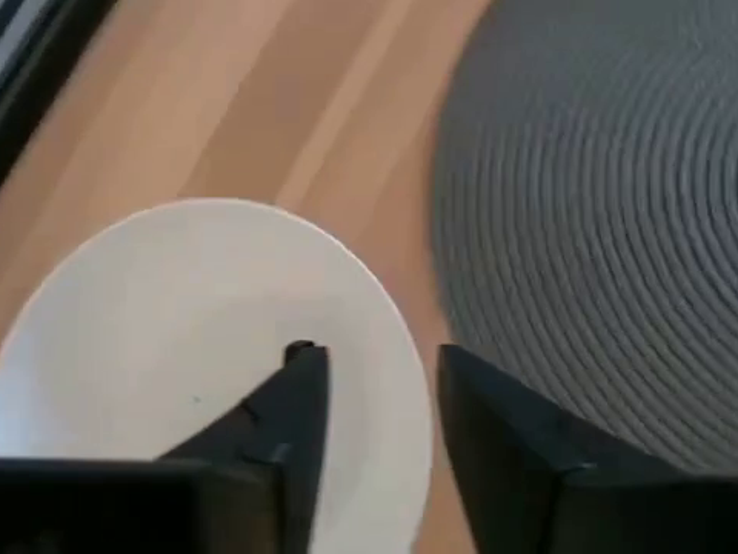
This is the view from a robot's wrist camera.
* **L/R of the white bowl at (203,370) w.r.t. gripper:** left
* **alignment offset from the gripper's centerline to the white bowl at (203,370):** left 6.0 centimetres / down 4.5 centimetres
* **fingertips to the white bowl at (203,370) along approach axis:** 7.7 centimetres
